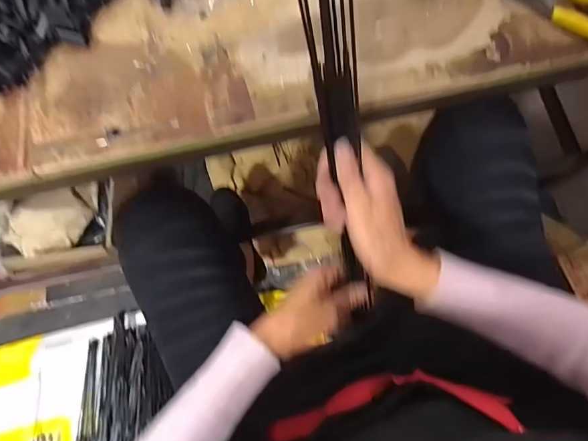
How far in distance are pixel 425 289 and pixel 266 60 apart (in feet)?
0.851

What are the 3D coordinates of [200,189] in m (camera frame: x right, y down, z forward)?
(-0.250, -0.089, 1.110)

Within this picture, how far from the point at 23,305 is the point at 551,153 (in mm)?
1469

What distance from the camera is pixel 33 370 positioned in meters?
1.047

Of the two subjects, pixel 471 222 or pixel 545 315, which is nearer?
pixel 545 315

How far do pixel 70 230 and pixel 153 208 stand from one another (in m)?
0.542

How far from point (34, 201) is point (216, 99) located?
63.7 cm

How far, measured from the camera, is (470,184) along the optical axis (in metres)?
0.433

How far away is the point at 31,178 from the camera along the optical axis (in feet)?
1.250

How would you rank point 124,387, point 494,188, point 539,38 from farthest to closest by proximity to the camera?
point 124,387
point 494,188
point 539,38

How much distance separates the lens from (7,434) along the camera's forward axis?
1.033 m

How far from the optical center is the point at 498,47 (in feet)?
1.192

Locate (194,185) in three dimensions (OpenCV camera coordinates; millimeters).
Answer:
(-270, -100, 1117)

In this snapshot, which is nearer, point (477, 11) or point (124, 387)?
point (477, 11)

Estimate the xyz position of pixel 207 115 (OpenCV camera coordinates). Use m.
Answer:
(-0.080, -0.099, 0.373)

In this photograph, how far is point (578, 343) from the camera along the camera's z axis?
32.3 cm

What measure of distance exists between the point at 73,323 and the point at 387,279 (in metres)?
0.996

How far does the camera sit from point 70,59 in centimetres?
39.4

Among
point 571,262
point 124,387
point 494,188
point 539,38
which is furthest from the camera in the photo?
point 124,387

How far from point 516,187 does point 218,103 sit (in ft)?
1.040

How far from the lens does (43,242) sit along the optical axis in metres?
0.869

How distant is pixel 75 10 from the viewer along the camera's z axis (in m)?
0.399
